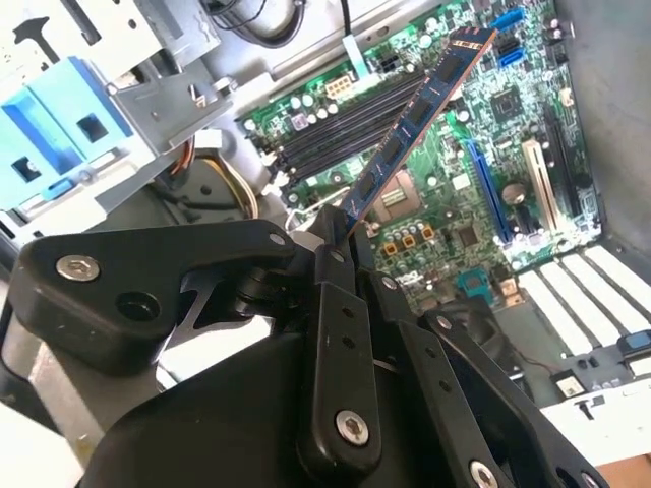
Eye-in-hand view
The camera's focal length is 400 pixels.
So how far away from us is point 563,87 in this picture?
~0.308 m
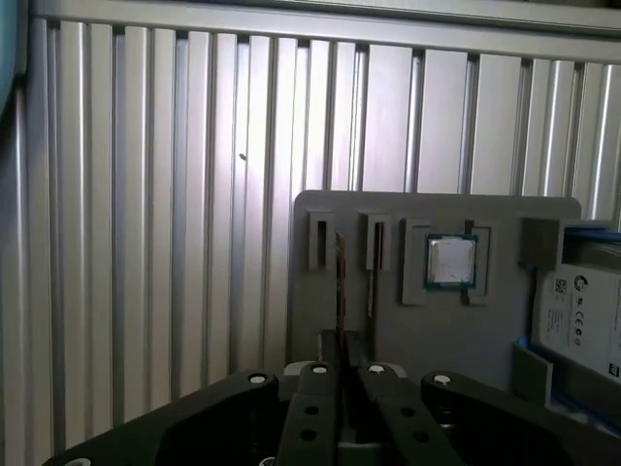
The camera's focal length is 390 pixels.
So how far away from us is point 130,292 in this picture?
~0.261 m
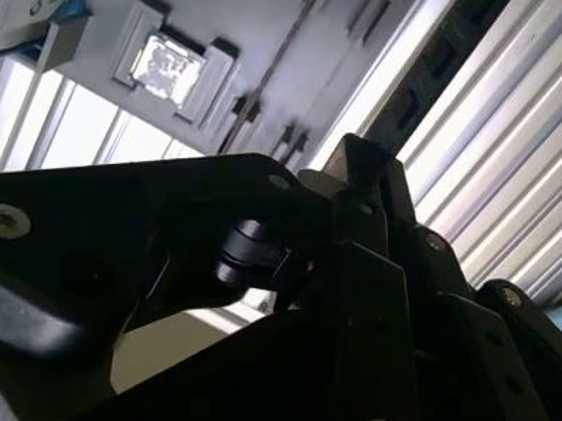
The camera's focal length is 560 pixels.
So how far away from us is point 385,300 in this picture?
~0.087 m
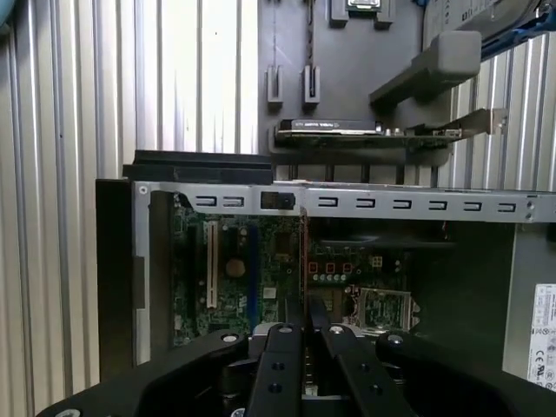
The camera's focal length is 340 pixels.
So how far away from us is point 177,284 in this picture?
~0.355 m
